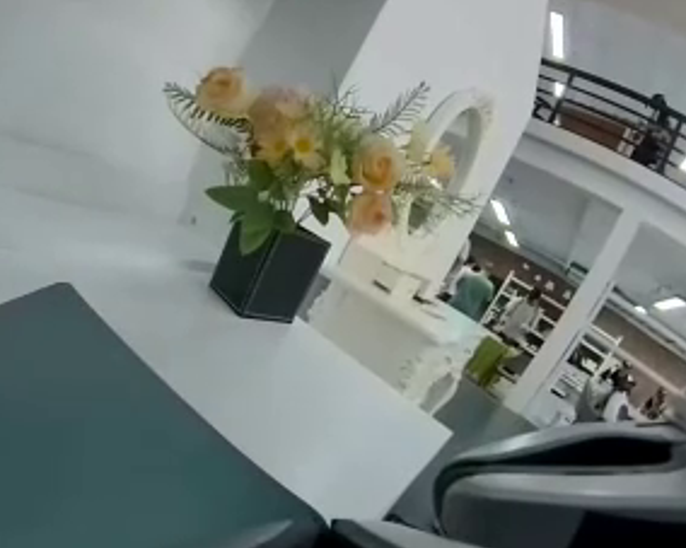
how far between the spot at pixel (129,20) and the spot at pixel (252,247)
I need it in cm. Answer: ~43.8 cm
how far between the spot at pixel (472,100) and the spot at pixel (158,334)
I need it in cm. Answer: ~141.2 cm
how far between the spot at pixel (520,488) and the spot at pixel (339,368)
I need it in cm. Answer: ~34.1 cm
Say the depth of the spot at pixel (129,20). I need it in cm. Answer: ~45.1 cm
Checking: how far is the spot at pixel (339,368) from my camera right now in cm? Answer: ~42.0 cm
